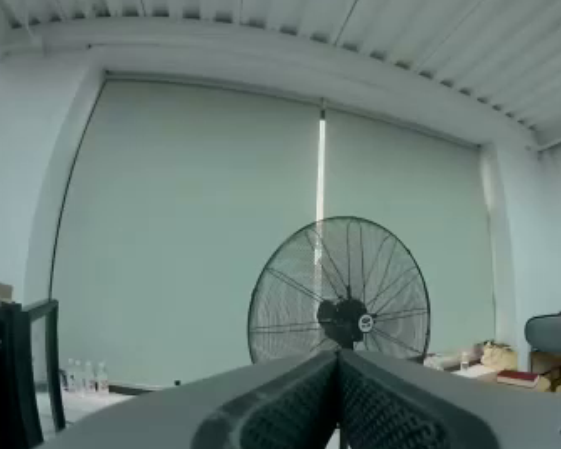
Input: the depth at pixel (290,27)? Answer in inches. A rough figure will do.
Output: 72 in.
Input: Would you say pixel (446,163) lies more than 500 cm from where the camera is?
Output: Nope.
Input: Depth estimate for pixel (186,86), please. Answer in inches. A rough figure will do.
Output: 80 in.
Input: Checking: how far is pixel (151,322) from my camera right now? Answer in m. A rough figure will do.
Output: 1.65 m.
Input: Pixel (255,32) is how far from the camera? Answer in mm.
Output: 1846 mm.
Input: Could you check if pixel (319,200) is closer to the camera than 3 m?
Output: Yep.
